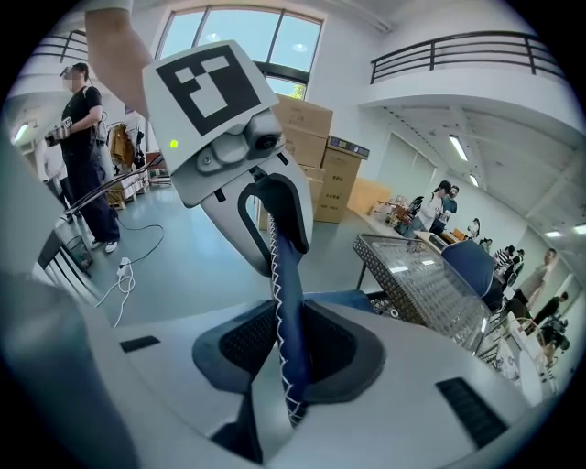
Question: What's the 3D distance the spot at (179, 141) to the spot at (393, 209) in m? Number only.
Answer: 4.99

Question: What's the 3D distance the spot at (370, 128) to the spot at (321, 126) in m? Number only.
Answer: 2.40

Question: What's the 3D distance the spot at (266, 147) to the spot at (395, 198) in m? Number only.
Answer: 5.44

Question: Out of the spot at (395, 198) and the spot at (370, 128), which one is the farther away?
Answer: spot at (395, 198)

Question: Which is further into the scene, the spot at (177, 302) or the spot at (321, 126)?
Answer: spot at (321, 126)

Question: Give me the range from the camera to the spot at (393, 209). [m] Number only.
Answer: 3.76

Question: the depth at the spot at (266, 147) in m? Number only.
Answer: 0.11

